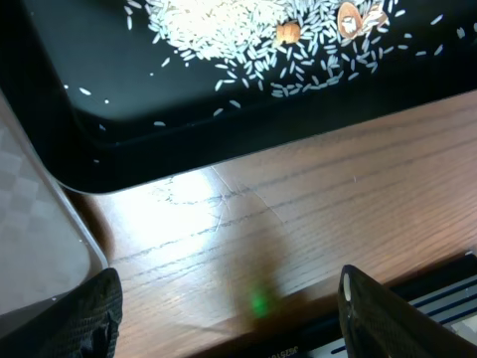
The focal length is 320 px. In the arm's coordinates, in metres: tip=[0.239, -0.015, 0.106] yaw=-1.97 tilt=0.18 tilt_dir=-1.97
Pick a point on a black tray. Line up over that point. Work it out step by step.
Black tray: at (49, 44)
Spot straight below the gripper: (191, 154)
Error right in the image ≈ -0.070 m
Error up in the image ≈ 0.065 m
Image right, in the arm's axes = (cos(yaw), sin(yaw)) = (cos(-1.97), sin(-1.97)) = (-0.389, -0.921)
Image up, in the arm's axes = (-sin(yaw), cos(yaw)) = (0.921, -0.389)
Move = error right · image right + error up · image up = -0.070 · (-0.389, -0.921) + 0.065 · (0.921, -0.389) = (0.087, 0.039) m
Target = tip + move = (0.239, -0.015) + (0.087, 0.039) = (0.326, 0.024) m
Distance to move = √(0.087² + 0.039²) = 0.095 m
Lined up before the move (within 0.02 m)? 0.095 ≥ 0.02, so no
